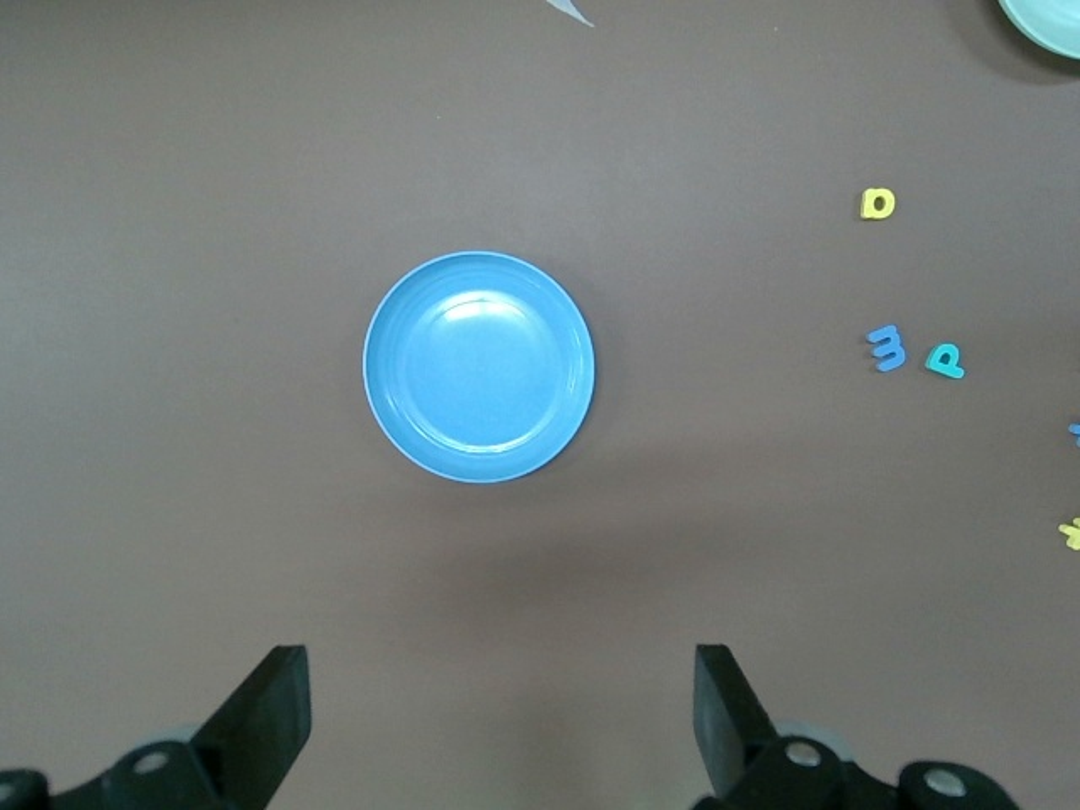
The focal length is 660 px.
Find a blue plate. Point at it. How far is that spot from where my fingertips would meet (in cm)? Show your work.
Where the fingertips would meet: pixel (504, 659), depth ≈ 16.4 cm
Blue plate: pixel (478, 346), depth ≈ 57.1 cm
Forward = object depth - fingertip depth = 57.1 - 16.4 = 40.7 cm
Right of the fingertips ≈ -4.8 cm
Down from the fingertips ≈ -11.9 cm
Distance = √(forward² + right² + down²) = √(40.7² + (-4.8)² + (-11.9)²) = 42.7 cm
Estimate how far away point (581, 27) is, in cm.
53.4
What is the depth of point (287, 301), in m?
0.576
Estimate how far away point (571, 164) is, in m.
0.552
